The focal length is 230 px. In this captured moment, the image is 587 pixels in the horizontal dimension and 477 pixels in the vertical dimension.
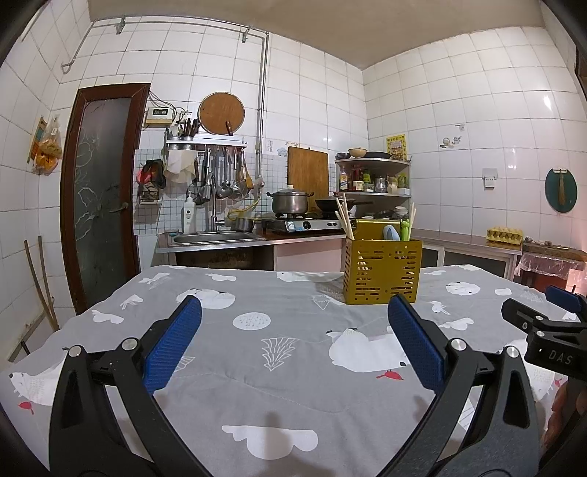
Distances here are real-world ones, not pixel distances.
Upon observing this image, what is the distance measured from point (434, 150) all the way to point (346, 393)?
2188 millimetres

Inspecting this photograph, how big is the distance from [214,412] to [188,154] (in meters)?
1.472

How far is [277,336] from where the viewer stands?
30.9 centimetres

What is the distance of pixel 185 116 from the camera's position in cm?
132.7

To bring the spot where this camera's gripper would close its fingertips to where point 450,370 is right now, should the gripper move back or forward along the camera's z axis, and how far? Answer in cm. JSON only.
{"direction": "back", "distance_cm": 7.9}

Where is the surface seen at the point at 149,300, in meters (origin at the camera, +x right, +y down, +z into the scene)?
(-0.278, 0.130, 0.363)

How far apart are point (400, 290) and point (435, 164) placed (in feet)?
6.143

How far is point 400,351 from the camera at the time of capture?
0.255 metres

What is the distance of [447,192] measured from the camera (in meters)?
1.658

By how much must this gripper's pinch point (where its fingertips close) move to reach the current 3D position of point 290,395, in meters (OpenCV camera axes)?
(-0.003, 0.132, 0.060)

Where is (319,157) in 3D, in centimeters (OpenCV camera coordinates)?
(24.3, -70.4, 201.3)

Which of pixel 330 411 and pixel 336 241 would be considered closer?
pixel 330 411

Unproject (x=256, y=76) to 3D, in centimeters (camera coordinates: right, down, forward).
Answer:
(-31.6, -136.3, 160.9)

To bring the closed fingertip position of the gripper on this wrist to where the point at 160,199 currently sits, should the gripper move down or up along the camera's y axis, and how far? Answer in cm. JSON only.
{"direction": "up", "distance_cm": 27.0}

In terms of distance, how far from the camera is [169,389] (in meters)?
0.169

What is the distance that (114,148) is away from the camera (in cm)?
113.6

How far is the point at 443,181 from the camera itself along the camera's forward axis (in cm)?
168.8

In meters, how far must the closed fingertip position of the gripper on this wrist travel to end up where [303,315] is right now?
0.273

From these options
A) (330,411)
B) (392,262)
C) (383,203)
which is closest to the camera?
(330,411)

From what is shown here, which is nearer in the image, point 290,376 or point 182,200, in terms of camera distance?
point 290,376

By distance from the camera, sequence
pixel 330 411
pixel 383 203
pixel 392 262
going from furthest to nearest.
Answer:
pixel 383 203, pixel 392 262, pixel 330 411

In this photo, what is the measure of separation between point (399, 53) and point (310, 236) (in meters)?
2.361

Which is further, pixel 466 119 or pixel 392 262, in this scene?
pixel 466 119

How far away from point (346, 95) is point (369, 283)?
2.438m

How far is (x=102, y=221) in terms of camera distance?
1.162 m

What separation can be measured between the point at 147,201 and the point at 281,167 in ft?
3.565

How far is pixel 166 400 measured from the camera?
5.99 inches
